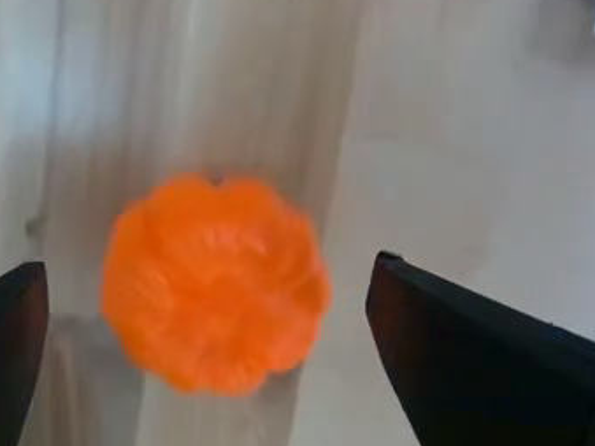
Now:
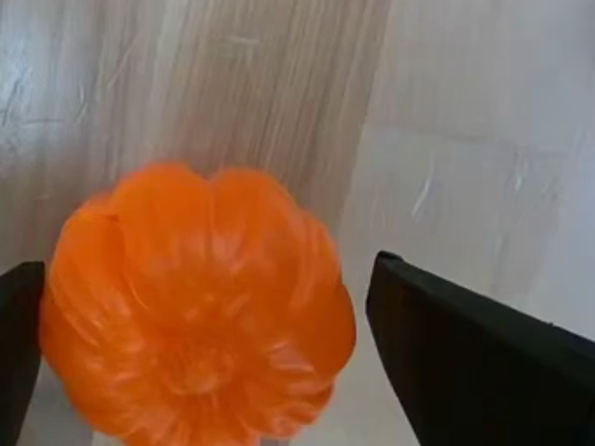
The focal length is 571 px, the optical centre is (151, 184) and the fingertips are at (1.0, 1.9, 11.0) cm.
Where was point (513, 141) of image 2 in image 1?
[465, 146]
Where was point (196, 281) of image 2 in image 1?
[210, 259]
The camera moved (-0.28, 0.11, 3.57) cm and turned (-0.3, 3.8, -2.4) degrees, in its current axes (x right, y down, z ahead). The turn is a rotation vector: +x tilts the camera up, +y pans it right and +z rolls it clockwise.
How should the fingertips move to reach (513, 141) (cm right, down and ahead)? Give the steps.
Match in image 1: (465, 146)
Lens distortion: small
Corrected for the turn = (465, 146) rotated by (0.3, -3.8, 2.4) degrees = (419, 156)
Parallax in x = 419 - 513 = -94 px
Pixels from centre = 419 - 151 = 268 px
Depth = (focal length * move right - pixels from centre * move ahead) / parallax = (571 * (-0.28) - 268 * 3.57) / (-94) = (-159.88 - 956.76) / (-94) = -1116.64 / (-94) = 11.9 cm
Right of the camera = (x - centre x) * depth / focal length = (513 - 151) * 11.9 / 571 = 7.5 cm
Down from the camera = (y - centre y) * depth / focal length = (141 - 184) * 11.9 / 571 = -0.9 cm
From the fingertips = (right, down, depth) - fingertips = (7.5, -0.9, 11.9) - (1.0, 1.9, 11.0) = (6.5, -2.8, 0.9) cm
Between the fingers? no
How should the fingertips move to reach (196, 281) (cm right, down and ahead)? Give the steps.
Match in image 1: (210, 259)
Lens distortion: small
Corrected for the turn = (210, 259) rotated by (0.3, -3.8, 2.4) degrees = (169, 257)
Parallax in x = 169 - 196 = -27 px
Pixels from centre = 169 - 151 = 18 px
Depth = (focal length * move right - pixels from centre * move ahead) / parallax = (571 * (-0.28) - 18 * 3.57) / (-27) = (-159.88 - 64.26) / (-27) = -224.14 / (-27) = 8.3 cm
Right of the camera = (x - centre x) * depth / focal length = (196 - 151) * 8.3 / 571 = 0.7 cm
Down from the camera = (y - centre y) * depth / focal length = (281 - 184) * 8.3 / 571 = 1.4 cm
From the fingertips = (right, down, depth) - fingertips = (0.7, 1.4, 8.3) - (1.0, 1.9, 11.0) = (-0.3, -0.5, -2.7) cm
Between the fingers? maybe
